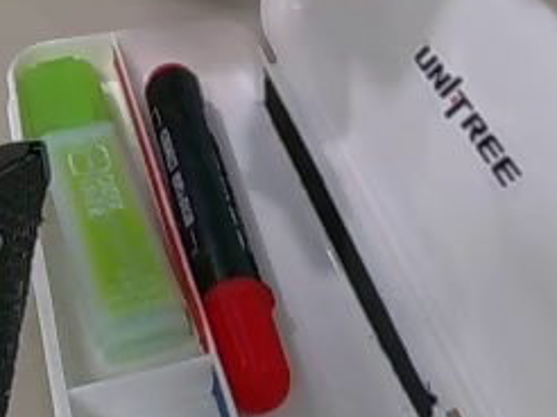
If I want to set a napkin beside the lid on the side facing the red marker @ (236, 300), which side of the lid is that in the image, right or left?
left
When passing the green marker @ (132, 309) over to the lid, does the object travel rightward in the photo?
yes
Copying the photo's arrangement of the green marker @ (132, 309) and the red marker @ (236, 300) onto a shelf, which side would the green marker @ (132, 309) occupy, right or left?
left
